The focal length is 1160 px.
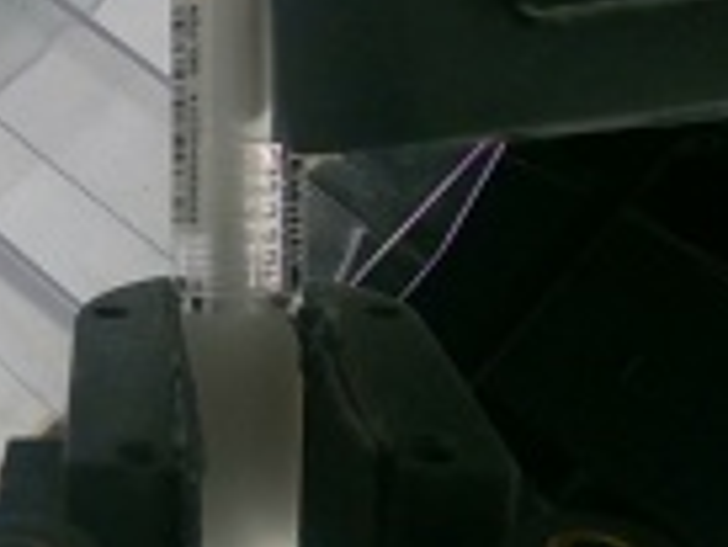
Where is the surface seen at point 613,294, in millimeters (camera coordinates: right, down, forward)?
(414, 39, 2104)

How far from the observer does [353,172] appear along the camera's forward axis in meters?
0.191

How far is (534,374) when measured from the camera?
2125 mm

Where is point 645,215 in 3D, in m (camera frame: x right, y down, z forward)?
(0.465, -0.098, 2.106)

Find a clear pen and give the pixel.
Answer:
[225, 77]

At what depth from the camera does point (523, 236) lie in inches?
83.48

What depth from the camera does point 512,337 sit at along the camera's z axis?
213.3 centimetres

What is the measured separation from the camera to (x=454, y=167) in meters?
0.199

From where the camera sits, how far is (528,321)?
2130 mm

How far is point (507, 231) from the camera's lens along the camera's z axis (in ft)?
6.969

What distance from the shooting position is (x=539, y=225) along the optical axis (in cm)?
211.4
